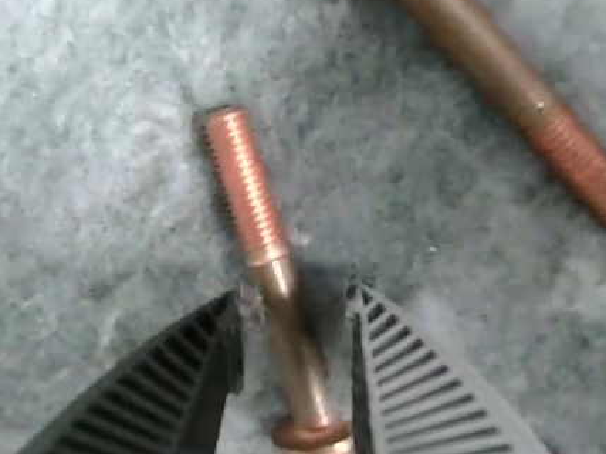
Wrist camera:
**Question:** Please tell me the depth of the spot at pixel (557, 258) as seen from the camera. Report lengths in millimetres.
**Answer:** 132 millimeters.

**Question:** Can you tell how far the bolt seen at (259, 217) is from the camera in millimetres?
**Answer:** 126 millimeters.

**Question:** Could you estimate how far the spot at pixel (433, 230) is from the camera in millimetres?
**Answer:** 132 millimeters.

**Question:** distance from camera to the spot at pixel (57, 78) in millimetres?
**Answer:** 132 millimeters.

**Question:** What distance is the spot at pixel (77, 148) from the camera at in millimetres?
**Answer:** 134 millimeters.

